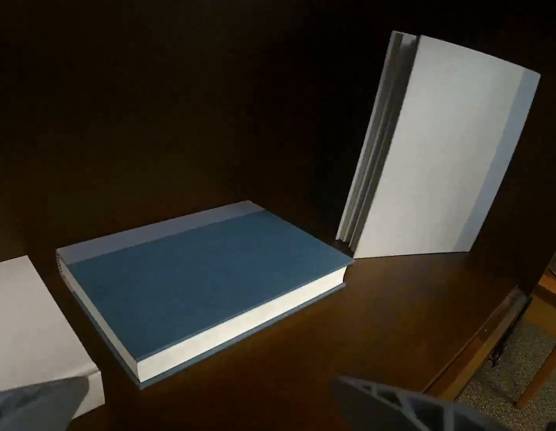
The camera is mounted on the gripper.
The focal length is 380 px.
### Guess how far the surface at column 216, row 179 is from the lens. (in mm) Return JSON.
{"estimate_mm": 431}

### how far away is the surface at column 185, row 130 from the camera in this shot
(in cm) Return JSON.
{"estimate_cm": 37.3}

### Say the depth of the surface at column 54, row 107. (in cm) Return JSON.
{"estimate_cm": 27.1}

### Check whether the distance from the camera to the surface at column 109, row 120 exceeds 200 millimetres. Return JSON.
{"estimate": true}

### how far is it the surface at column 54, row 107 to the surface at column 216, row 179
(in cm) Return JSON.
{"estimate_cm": 19.5}

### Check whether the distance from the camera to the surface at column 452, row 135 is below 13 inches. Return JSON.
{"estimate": false}

